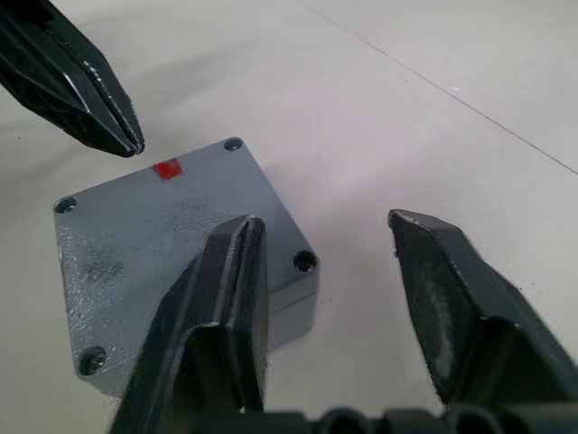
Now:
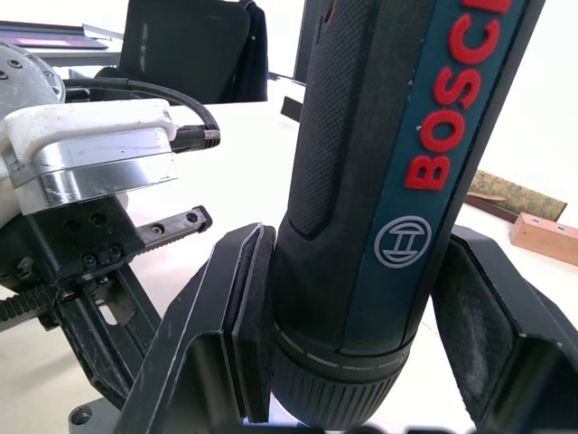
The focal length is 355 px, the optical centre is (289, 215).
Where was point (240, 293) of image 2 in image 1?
on the gripper
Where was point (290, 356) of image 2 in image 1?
moved
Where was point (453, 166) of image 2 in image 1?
out of view
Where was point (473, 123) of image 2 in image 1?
out of view
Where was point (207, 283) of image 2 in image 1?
on the gripper
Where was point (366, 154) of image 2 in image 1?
out of view
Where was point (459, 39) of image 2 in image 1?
out of view
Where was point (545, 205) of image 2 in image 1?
out of view
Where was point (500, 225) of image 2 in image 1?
out of view
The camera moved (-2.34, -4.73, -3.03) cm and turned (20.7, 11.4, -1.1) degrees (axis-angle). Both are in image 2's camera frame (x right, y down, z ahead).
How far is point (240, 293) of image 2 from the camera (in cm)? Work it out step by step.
Same point in image 1: it moves with the camera, so can't triangulate
Estimated depth ~ 6.5 cm
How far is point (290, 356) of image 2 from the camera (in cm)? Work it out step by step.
Same point in image 1: it moved, so can't triangulate
Estimated depth ~ 8.4 cm
